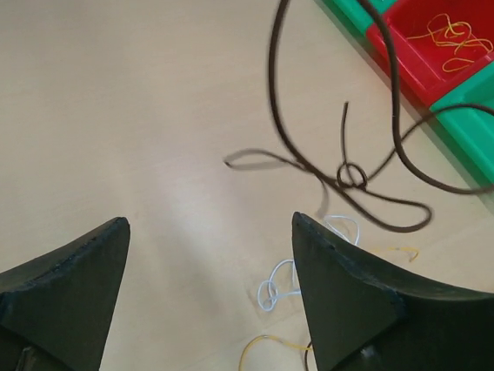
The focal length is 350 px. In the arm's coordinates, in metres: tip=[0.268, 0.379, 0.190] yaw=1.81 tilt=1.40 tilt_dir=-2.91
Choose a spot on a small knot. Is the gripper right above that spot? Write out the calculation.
Small knot: pixel (346, 166)
Spot straight below the gripper: (202, 298)
Gap right in the image ~ 0.146 m
Gap up in the image ~ 0.132 m
Image right, in the arm's axes = (cos(yaw), sin(yaw)) = (cos(1.81), sin(1.81)) = (-0.237, 0.972)
Image up, in the arm's axes = (-sin(yaw), cos(yaw)) = (-0.972, -0.237)
Move = gap right * image right + gap up * image up = 0.146 * (-0.237, 0.972) + 0.132 * (-0.972, -0.237) = (-0.163, 0.111) m
Target = tip + move = (0.268, 0.379) + (-0.163, 0.111) = (0.105, 0.490) m
Length of the move = sqrt((-0.163)**2 + 0.111**2) = 0.197 m
Lined up (within 0.02 m)? 0.197 >= 0.02, so no
